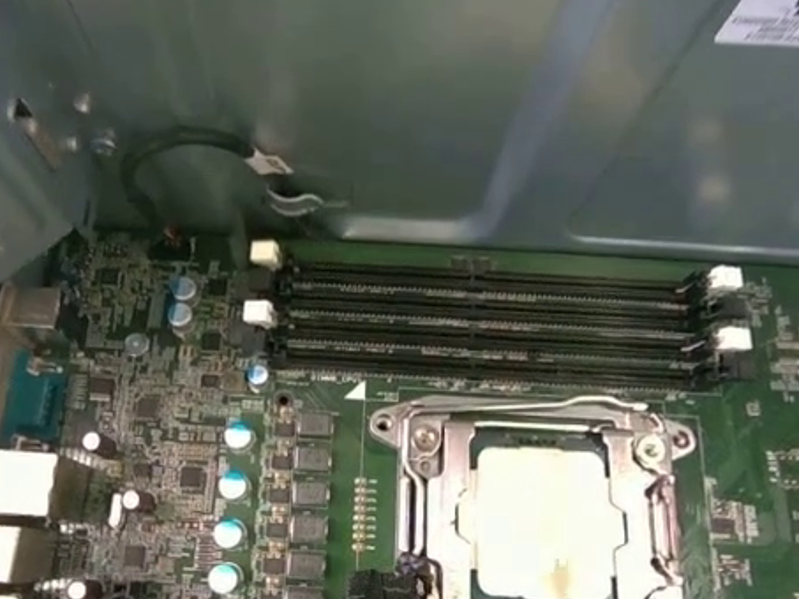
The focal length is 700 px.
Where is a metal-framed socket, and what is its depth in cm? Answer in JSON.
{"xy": [434, 495], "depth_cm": 21.0}
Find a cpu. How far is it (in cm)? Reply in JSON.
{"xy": [540, 527], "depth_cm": 20.5}
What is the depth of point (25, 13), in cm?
14.1
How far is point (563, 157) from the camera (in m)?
0.192
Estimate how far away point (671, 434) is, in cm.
22.0
